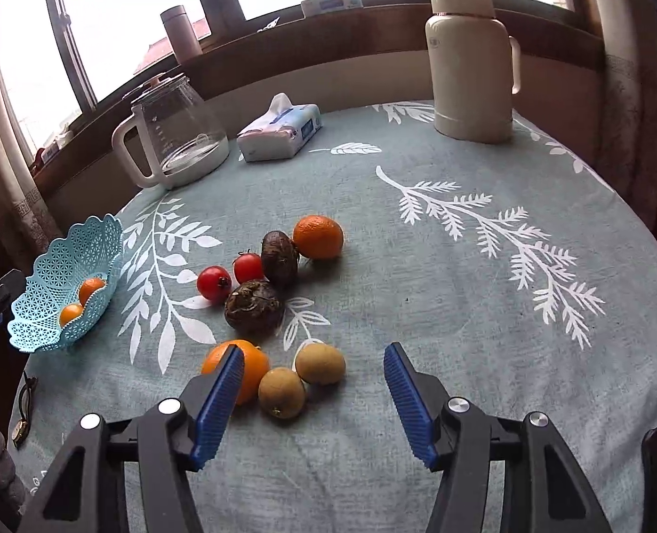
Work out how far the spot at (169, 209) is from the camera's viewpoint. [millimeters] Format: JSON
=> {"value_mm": 382}
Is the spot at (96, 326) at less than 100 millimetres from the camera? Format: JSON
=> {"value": false}
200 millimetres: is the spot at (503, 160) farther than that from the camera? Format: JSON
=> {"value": true}
